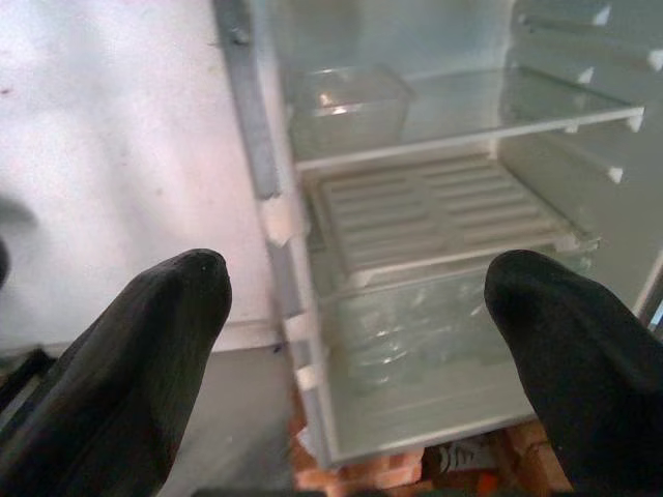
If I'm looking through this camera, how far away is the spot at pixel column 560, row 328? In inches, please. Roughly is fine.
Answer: It's roughly 3 in from the lens.
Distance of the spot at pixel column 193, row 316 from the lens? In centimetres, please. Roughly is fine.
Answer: About 8 cm from the camera.
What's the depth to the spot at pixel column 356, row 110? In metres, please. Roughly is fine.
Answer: Its depth is about 0.39 m.
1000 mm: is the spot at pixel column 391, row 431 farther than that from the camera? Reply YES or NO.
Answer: NO.
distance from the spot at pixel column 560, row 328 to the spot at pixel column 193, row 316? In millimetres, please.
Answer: Just about 69 mm.
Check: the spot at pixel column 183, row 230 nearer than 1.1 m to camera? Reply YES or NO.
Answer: YES.
